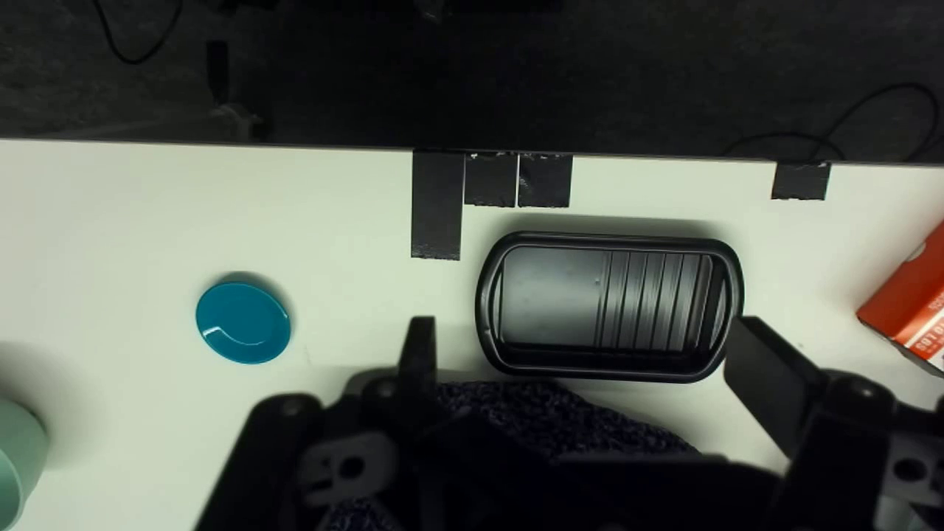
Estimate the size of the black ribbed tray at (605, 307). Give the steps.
Physical size ≈ 25.9 cm
Edges: (476, 302), (740, 312)
Size in pixels = √((740 − 476)² + (312 − 302)²) = 264 px
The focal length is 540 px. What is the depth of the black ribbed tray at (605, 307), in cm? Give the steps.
Distance = focal length × physical size / size in pixels = 540 × 25.9 / 264 = 53.0 cm
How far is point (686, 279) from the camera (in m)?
0.539
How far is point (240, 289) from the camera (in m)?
0.563
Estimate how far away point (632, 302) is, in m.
0.550
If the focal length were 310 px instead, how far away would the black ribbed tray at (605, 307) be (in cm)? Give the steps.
Distance = focal length × physical size / size in pixels = 310 × 25.9 / 264 = 30.4 cm
